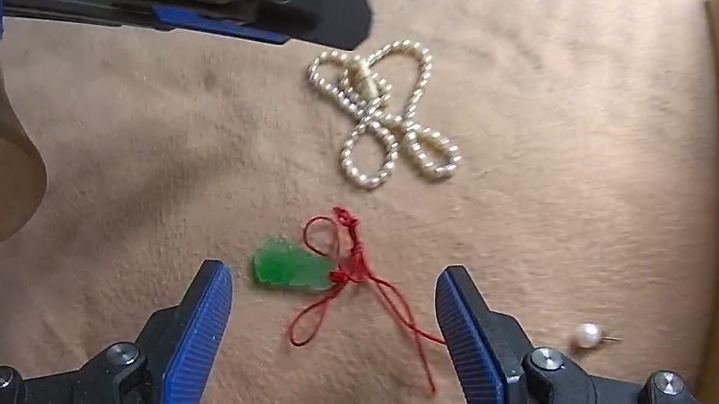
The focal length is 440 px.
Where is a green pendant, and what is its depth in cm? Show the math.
Location: (279, 262)
Opposite edges: (253, 258), (331, 270)
Apparent size = sqrt((331 - 253)^2 + (270 - 258)^2) = 79 px
Actual size: about 3.0 cm
Depth = focal length * actual size / apparent size = 440 * 3.0 / 79 = 16.7 cm
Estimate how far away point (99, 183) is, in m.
0.20
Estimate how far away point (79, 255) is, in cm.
18.0
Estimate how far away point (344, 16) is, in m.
0.12
